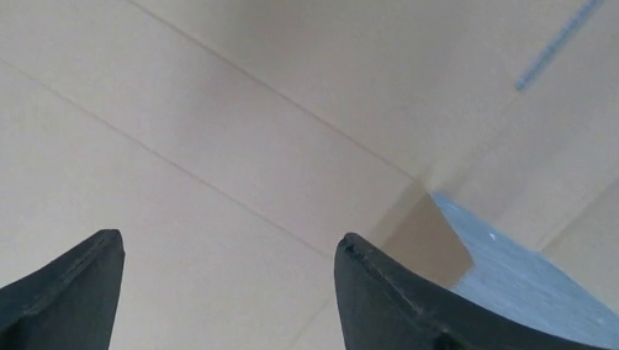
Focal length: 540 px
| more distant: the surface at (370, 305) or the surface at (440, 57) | the surface at (440, 57) |
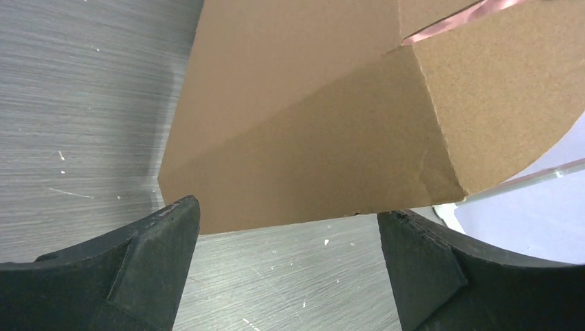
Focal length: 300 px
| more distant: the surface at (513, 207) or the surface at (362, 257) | the surface at (513, 207) |
